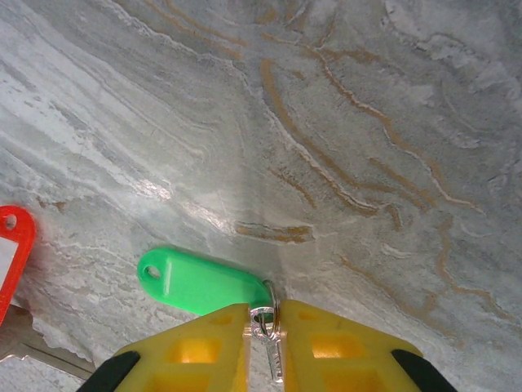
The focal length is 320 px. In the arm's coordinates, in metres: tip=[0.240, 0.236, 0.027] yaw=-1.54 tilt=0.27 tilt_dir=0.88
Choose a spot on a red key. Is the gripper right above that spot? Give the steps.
Red key: pixel (11, 245)
Spot straight below the gripper: (272, 295)
Gap right in the picture ≈ -0.095 m
Gap up in the picture ≈ 0.014 m
Picture right, in the arm's axes = (cos(yaw), sin(yaw)) = (cos(-1.54), sin(-1.54)) = (0.031, -1.000)
Picture up, in the arm's axes = (-sin(yaw), cos(yaw)) = (1.000, 0.031)
Move = gap right * picture right + gap up * picture up = -0.095 * (0.031, -1.000) + 0.014 * (1.000, 0.031) = (0.011, 0.095) m
Target = tip + move = (0.240, 0.236) + (0.011, 0.095) = (0.251, 0.331) m
Length of the move = sqrt(0.011^2 + 0.095^2) = 0.096 m
Lined up (within 0.02 m)? 0.096 >= 0.02, so no
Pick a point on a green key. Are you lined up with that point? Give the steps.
Green key: pixel (196, 282)
Spot straight below the gripper: (272, 295)
Gap right in the picture ≈ -0.027 m
Gap up in the picture ≈ 0.002 m
Picture right, in the arm's axes = (cos(yaw), sin(yaw)) = (cos(-1.54), sin(-1.54)) = (0.031, -1.000)
Picture up, in the arm's axes = (-sin(yaw), cos(yaw)) = (1.000, 0.031)
Move = gap right * picture right + gap up * picture up = -0.027 * (0.031, -1.000) + 0.002 * (1.000, 0.031) = (0.001, 0.027) m
Target = tip + move = (0.240, 0.236) + (0.001, 0.027) = (0.241, 0.263) m
Length of the move = sqrt(0.001^2 + 0.027^2) = 0.027 m
Lined up (within 0.02 m)? 0.027 >= 0.02, so no
